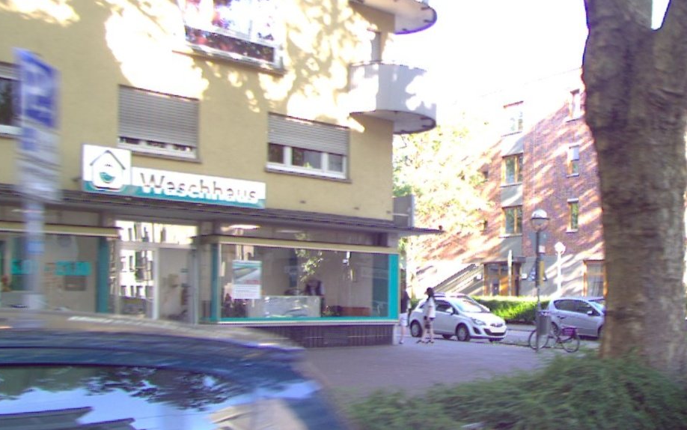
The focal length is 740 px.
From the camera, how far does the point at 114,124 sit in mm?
15965

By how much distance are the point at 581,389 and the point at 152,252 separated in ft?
49.3

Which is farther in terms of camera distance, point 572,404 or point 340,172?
point 340,172

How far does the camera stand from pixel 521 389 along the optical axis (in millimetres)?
7855

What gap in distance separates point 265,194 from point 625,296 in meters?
11.0

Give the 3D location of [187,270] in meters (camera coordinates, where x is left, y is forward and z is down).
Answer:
(3.66, 17.88, 1.30)

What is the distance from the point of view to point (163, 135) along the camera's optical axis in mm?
16620

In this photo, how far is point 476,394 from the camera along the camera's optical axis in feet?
25.5

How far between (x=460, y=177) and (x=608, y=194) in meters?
33.4

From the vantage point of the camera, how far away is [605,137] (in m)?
8.21

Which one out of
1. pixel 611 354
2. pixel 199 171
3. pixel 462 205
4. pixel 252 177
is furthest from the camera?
pixel 462 205

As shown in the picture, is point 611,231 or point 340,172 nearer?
point 611,231

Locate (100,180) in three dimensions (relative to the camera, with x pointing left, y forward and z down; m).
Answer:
(4.64, 14.86, -0.60)

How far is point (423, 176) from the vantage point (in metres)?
41.7

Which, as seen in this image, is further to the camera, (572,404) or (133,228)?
(133,228)

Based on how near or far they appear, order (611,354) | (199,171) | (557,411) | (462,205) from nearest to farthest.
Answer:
1. (557,411)
2. (611,354)
3. (199,171)
4. (462,205)

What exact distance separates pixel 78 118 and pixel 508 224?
110 ft

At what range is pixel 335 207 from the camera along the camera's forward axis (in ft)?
62.1

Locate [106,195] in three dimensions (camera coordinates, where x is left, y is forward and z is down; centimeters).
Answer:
(452, 1479, -31)

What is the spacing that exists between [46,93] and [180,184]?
35.2 feet

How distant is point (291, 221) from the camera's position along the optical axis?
1815cm

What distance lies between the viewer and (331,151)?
1951 cm

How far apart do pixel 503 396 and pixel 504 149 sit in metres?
38.7
